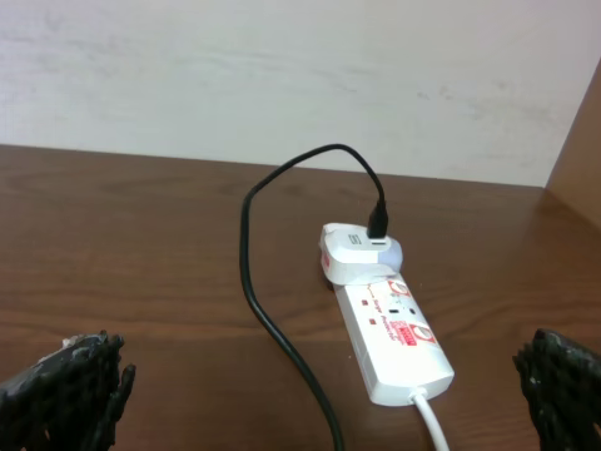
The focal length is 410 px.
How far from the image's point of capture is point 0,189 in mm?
457

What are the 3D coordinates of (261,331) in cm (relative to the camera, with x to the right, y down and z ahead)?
(-3.1, 8.5, 32.7)

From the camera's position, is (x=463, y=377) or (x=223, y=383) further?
(x=463, y=377)

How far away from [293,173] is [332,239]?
0.262m

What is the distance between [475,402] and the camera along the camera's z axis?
295 millimetres

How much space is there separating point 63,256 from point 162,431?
207 millimetres

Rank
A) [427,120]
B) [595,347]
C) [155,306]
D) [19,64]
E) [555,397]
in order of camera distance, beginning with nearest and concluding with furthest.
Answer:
[555,397], [155,306], [595,347], [19,64], [427,120]

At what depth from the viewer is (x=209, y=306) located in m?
0.343

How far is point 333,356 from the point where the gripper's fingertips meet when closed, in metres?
0.228

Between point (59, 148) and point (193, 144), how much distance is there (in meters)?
0.179

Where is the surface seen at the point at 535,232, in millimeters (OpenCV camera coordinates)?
(326, 10, 551)

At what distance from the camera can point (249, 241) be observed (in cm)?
43.5

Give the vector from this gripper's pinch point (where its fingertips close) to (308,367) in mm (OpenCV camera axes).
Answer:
(3, 70, 204)

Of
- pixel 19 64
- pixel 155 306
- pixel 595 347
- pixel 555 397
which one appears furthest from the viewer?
pixel 19 64

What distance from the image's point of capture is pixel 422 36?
55.1cm

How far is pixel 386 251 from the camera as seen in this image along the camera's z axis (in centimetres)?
36.0

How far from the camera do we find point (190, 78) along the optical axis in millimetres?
541

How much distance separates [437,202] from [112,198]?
0.433 m

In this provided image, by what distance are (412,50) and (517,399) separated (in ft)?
1.495

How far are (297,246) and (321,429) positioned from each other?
0.208 meters

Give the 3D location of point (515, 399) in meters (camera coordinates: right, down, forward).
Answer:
(0.163, 0.132, 0.301)

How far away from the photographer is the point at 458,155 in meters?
0.657

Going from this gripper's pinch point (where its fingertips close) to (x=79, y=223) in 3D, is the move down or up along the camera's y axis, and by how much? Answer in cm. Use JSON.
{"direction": "up", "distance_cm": 3.6}

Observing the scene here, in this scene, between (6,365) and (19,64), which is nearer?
(6,365)

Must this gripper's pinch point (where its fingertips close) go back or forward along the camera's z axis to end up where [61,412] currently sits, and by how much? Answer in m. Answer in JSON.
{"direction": "back", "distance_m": 0.018}

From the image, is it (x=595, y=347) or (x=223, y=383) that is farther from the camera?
(x=595, y=347)

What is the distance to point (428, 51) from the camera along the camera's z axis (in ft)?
1.847
